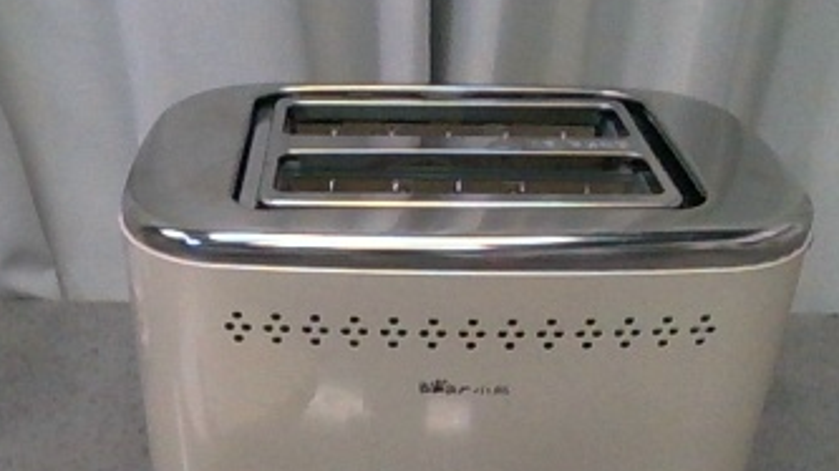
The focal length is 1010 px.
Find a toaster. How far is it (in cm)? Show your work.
Position in the image: (459, 331)
Endpoints: (139, 342), (777, 342)
Size in the image = 777 − 139 = 638 px
Physical size ≈ 22.9 cm
Depth = focal length × physical size ÷ size in the image = 1010 × 22.9 ÷ 638 = 36.3 cm
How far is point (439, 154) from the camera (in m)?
0.40
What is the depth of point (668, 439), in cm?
36.9
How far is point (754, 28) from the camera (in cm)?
58.3
